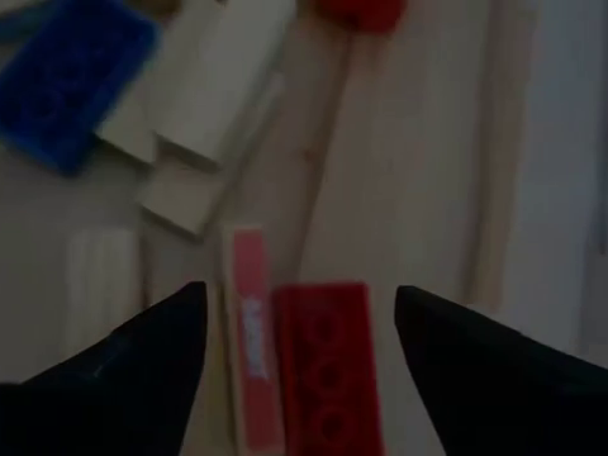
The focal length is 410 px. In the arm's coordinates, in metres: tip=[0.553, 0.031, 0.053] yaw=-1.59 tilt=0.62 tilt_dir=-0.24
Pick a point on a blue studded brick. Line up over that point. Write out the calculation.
Blue studded brick: at (66, 77)
Where the gripper would land: (271, 310)
Offset right in the picture ~ -0.077 m
Offset up in the picture ~ 0.078 m
Picture right, in the arm's axes = (cos(yaw), sin(yaw)) = (cos(-1.59), sin(-1.59)) = (-0.019, -1.000)
Picture up, in the arm's axes = (-sin(yaw), cos(yaw)) = (1.000, -0.019)
Move = offset right * picture right + offset up * picture up = -0.077 * (-0.019, -1.000) + 0.078 * (1.000, -0.019) = (0.079, 0.076) m
Target = tip + move = (0.553, 0.031) + (0.079, 0.076) = (0.632, 0.107) m
Distance to move = sqrt(0.079**2 + 0.076**2) = 0.110 m
Already lined up (within 0.02 m)? 0.110 >= 0.02, so no
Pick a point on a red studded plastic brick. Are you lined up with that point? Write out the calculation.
Red studded plastic brick: at (327, 361)
Where the gripper would land: (271, 310)
Offset right in the picture ~ 0.013 m
Offset up in the picture ~ -0.017 m
Picture right, in the arm's axes = (cos(yaw), sin(yaw)) = (cos(-1.59), sin(-1.59)) = (-0.019, -1.000)
Picture up, in the arm's axes = (-sin(yaw), cos(yaw)) = (1.000, -0.019)
Move = offset right * picture right + offset up * picture up = 0.013 * (-0.019, -1.000) + (-0.017) * (1.000, -0.019) = (-0.017, -0.013) m
Target = tip + move = (0.553, 0.031) + (-0.017, -0.013) = (0.536, 0.018) m
Distance to move = sqrt((-0.017)**2 + (-0.013)**2) = 0.021 m
Lined up (within 0.02 m)? 0.021 >= 0.02, so no
